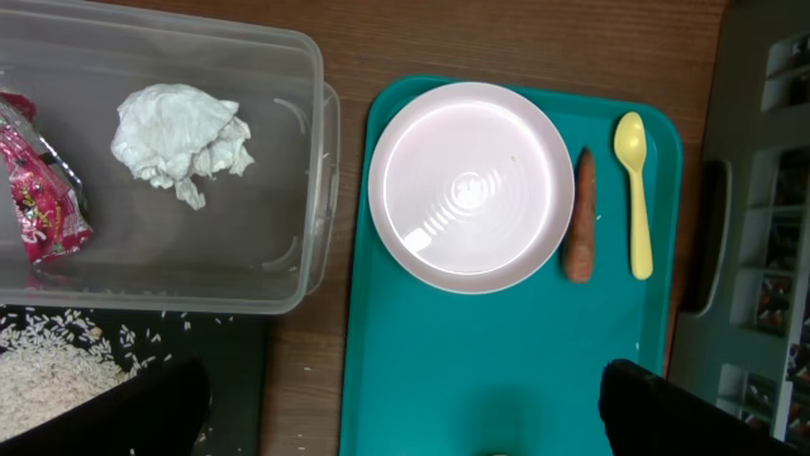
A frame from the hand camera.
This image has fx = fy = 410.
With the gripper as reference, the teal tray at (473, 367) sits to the right.
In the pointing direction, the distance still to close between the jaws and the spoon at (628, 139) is 31.5 cm.
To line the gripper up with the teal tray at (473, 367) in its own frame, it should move 6.4 cm to the right and 21.5 cm down.
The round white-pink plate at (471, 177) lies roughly 30.3 cm from the fingertips.
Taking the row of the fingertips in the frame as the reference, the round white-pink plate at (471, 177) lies above it.
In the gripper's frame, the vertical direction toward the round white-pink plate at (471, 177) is down.
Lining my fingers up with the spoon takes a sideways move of 21.0 cm to the right.
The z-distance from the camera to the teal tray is 38.6 cm.
